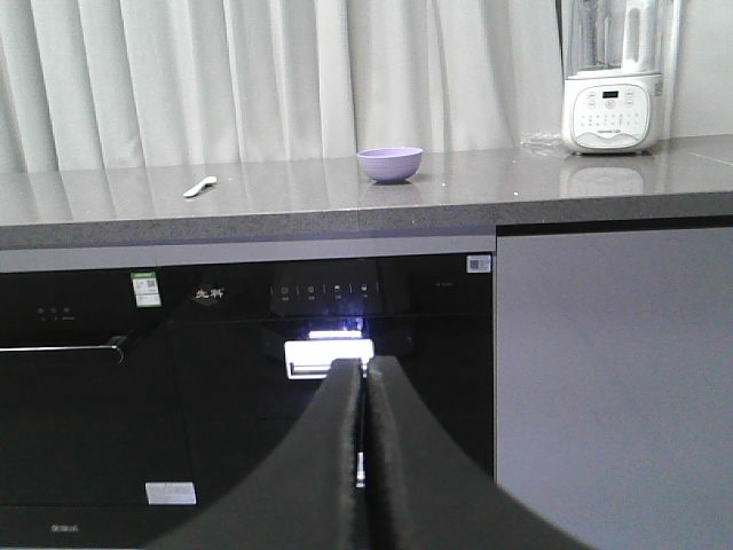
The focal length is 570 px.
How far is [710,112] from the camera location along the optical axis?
1.439m

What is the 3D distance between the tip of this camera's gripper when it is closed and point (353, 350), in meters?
0.832

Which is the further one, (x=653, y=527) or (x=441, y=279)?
(x=653, y=527)

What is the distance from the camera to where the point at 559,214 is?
2.988 feet

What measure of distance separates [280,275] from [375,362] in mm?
823

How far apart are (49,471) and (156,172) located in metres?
0.725

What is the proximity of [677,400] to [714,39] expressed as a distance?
3.007 ft

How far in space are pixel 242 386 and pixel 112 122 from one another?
966 mm

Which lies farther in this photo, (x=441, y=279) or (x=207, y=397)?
(x=207, y=397)

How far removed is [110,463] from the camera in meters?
1.043

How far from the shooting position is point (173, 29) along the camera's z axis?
4.961 ft

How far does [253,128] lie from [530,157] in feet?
2.406

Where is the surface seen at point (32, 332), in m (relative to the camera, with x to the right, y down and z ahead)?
(-0.568, 0.130, 0.979)

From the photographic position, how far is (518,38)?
1458 mm

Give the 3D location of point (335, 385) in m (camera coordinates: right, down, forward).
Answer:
(-0.005, 0.021, 0.094)

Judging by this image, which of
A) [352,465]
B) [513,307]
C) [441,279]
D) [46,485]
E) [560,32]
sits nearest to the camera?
[352,465]

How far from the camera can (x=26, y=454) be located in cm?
104.5

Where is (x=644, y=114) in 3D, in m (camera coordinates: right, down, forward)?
(0.577, -0.296, 1.184)

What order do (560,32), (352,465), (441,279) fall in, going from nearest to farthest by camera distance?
(352,465)
(441,279)
(560,32)

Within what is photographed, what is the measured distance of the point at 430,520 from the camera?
6.5 centimetres

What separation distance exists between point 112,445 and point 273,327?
382 millimetres

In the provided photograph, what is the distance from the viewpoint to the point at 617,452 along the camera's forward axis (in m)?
1.058

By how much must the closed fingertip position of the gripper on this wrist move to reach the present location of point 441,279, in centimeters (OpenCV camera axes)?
(12.1, 0.6, 78.5)

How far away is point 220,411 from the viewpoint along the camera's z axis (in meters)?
1.001

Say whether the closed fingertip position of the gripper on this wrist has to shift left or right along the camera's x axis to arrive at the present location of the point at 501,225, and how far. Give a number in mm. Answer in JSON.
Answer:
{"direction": "right", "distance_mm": 221}

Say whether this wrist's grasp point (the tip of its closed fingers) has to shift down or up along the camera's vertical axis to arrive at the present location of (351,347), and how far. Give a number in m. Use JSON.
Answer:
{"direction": "down", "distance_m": 0.122}

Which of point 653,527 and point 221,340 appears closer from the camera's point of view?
point 221,340
